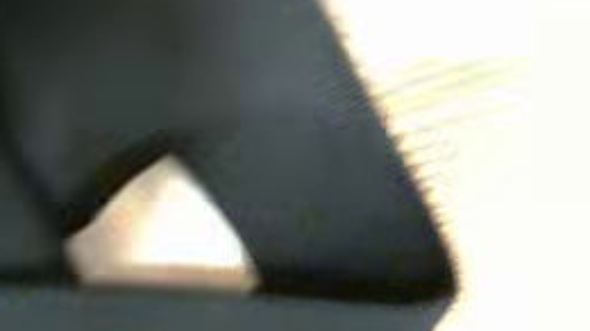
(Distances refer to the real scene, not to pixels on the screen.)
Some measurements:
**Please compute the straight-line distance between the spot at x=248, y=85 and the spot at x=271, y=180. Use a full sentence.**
Going straight from the spot at x=248, y=85 to the spot at x=271, y=180 covers 0.9 inches.

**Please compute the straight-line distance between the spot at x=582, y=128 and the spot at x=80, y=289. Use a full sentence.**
Going straight from the spot at x=582, y=128 to the spot at x=80, y=289 covers 5.2 inches.

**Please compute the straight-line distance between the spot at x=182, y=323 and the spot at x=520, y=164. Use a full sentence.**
Going straight from the spot at x=182, y=323 to the spot at x=520, y=164 covers 3.7 inches.

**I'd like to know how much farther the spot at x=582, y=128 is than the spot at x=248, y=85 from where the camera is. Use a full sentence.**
The spot at x=582, y=128 sits deeper in the scene than the spot at x=248, y=85, by 1.2 inches.

